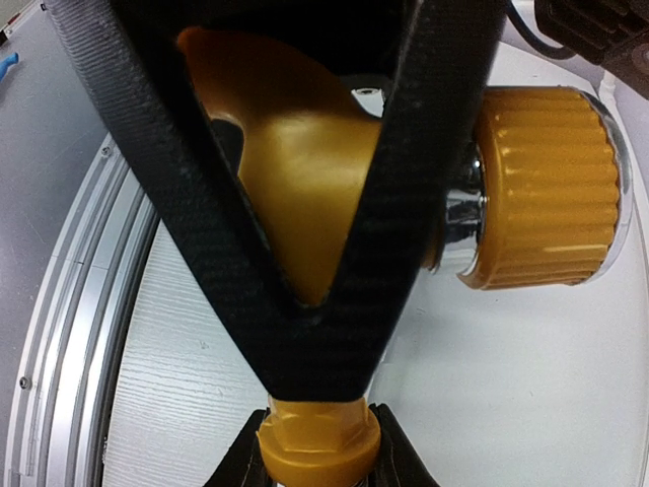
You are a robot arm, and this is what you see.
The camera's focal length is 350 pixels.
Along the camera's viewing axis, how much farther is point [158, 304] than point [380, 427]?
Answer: It's 19.9cm deeper.
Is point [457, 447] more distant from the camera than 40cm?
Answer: No.
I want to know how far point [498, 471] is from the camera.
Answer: It's about 23.7cm away.
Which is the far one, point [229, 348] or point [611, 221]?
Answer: It's point [229, 348].
